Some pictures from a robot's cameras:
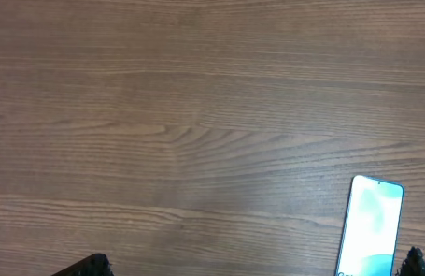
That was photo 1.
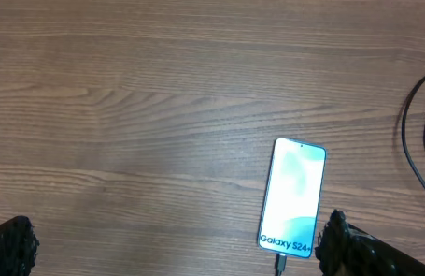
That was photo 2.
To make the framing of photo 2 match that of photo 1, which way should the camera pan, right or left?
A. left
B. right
A.

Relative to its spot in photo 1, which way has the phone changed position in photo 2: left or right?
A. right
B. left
B.

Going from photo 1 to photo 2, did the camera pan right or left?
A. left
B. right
B.

